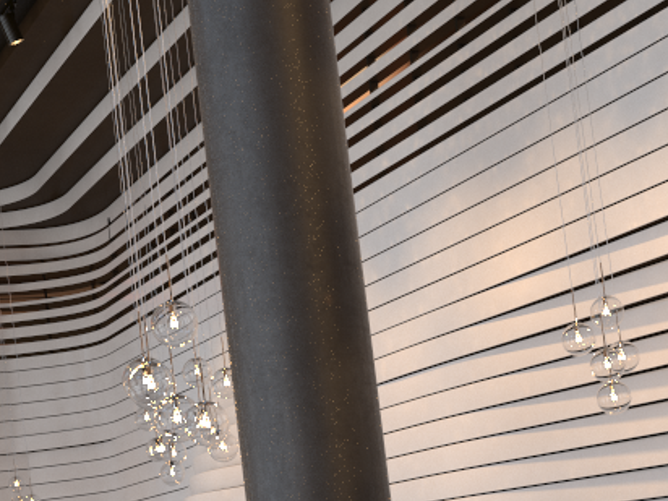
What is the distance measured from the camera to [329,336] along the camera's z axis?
360 cm

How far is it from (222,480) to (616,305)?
523 cm

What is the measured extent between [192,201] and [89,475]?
3.75 meters

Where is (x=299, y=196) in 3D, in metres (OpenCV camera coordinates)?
(-0.09, -0.13, 3.67)

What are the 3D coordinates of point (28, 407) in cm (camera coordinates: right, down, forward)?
(-334, 172, 1570)

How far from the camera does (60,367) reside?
1578cm

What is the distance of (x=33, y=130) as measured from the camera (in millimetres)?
14251

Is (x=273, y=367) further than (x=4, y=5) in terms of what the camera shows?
No

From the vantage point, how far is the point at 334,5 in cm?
1092

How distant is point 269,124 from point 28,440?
12550mm

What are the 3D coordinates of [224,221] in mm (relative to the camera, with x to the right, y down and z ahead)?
(-279, -70, 3731)

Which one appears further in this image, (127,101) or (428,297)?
(127,101)

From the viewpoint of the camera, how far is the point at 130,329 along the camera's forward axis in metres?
14.8

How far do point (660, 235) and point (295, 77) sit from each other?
14.2 ft

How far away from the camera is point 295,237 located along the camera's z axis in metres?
3.64

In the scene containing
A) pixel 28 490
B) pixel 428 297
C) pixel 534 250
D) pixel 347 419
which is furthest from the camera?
pixel 28 490

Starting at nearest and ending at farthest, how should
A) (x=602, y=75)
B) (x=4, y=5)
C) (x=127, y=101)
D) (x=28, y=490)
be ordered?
(x=602, y=75), (x=4, y=5), (x=127, y=101), (x=28, y=490)

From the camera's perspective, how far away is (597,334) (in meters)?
8.27

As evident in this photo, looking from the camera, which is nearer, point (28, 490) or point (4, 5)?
point (4, 5)

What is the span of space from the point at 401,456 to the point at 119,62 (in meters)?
4.72

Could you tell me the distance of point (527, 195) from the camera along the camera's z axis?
28.3 ft

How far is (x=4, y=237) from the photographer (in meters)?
16.3

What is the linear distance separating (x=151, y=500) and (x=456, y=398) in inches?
230
